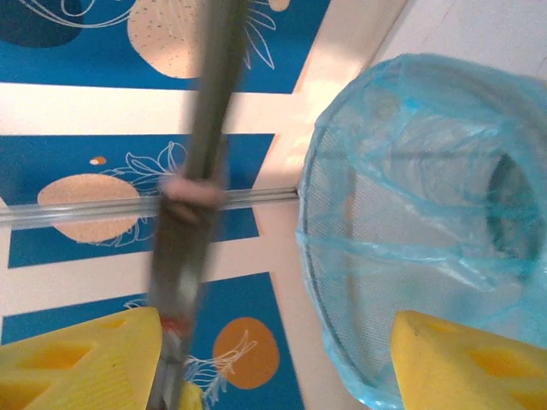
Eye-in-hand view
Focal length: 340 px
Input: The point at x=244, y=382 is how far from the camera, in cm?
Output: 76.9 centimetres.
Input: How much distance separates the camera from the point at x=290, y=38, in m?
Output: 0.589 metres.
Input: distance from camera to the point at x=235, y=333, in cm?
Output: 82.0 centimetres.
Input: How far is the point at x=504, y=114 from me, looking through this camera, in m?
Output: 0.155 metres.
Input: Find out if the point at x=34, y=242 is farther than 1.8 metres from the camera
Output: No.
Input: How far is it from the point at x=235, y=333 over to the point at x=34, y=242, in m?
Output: 0.537 metres.
